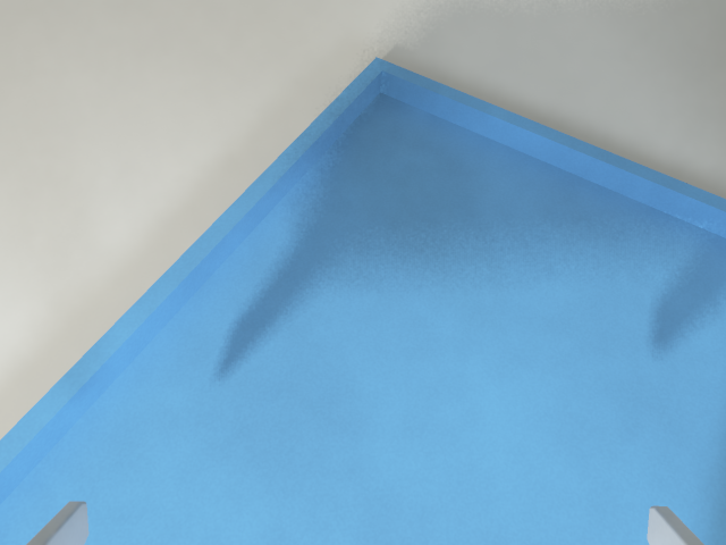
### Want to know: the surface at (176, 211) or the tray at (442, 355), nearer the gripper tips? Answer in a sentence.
Of the tray and the surface at (176, 211), the fingertips are closer to the tray.

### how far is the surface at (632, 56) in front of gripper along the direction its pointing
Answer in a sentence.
The forward distance from the fingertips along the tool axis to the surface at (632, 56) is 17.3 centimeters.

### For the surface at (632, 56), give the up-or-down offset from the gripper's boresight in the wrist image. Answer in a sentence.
In the end effector frame, the vertical misalignment between the approach axis and the surface at (632, 56) is 11.3 centimeters up.

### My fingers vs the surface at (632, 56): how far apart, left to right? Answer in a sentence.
The side offset from the fingertips to the surface at (632, 56) works out to 11.3 centimeters right.

